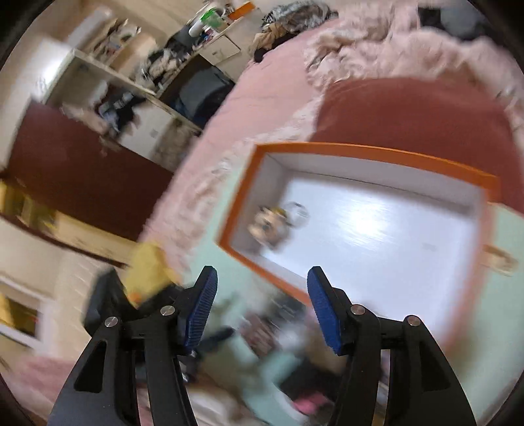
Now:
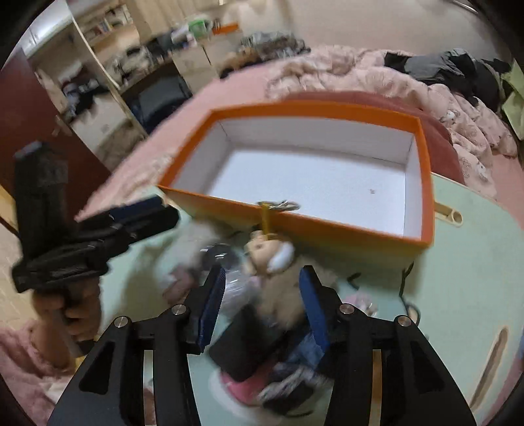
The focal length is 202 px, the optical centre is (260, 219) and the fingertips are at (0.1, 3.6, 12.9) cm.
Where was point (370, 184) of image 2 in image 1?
[430, 238]
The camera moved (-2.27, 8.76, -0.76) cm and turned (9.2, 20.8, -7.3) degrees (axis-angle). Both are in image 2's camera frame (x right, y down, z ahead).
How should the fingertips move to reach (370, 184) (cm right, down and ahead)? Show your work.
Match in image 1: (430, 238)
Lens distortion: too large to triangulate
Estimated depth ≈ 18.7 cm
Right of the camera ≈ 11.6 cm
Down from the camera ≈ -3.7 cm
Offset = (right, down, depth) - fingertips = (11.6, -3.7, 18.7) - (0.1, 3.6, 12.9) = (11.5, -7.3, 5.8) cm
Would closing now pinch that exact spot? no
